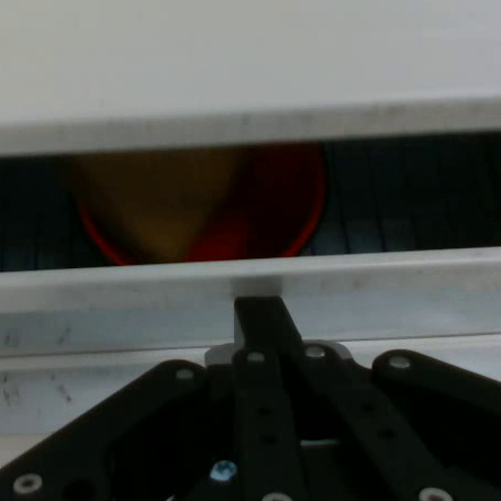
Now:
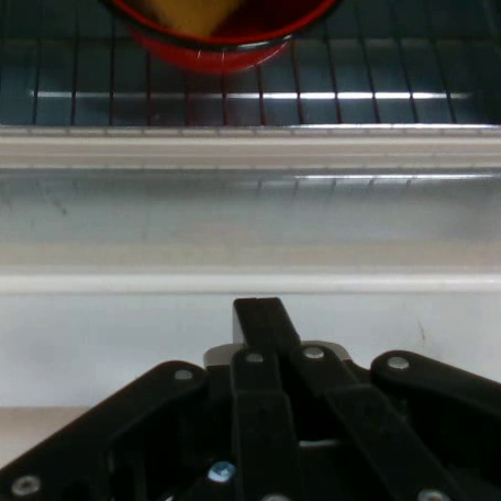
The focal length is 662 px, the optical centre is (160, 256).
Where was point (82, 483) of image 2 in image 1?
on the gripper
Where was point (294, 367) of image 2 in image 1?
on the gripper
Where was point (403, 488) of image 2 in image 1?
on the gripper
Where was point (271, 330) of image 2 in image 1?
on the gripper
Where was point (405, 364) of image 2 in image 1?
on the gripper
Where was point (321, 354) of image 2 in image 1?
on the gripper
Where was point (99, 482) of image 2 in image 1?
on the gripper
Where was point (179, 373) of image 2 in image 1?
on the gripper
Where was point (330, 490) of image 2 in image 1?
on the gripper
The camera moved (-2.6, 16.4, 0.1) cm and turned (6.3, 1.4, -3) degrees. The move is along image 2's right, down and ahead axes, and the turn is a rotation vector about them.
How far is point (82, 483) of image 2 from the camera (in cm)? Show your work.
Same point in image 1: it moves with the camera, so can't triangulate
Estimated depth ≈ 10.8 cm
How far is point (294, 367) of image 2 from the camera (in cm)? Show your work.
Same point in image 1: it moves with the camera, so can't triangulate
Estimated depth ≈ 14.2 cm
